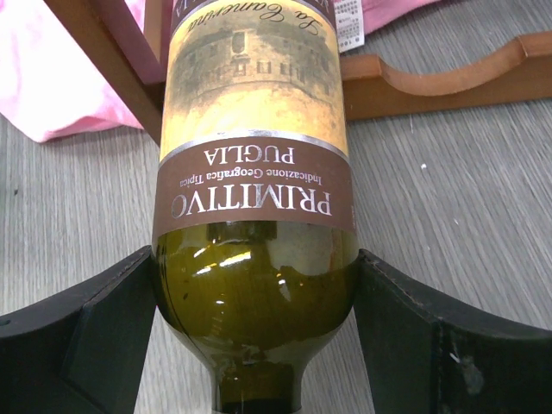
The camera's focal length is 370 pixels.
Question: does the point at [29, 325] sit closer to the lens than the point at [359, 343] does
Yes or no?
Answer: Yes

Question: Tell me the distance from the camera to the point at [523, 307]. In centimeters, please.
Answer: Approx. 19.2 cm

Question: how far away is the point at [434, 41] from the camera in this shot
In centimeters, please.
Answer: Approx. 25.2 cm

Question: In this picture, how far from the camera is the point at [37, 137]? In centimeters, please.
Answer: Approx. 24.9 cm

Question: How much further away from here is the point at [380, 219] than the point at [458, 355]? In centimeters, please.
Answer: Approx. 14.6 cm

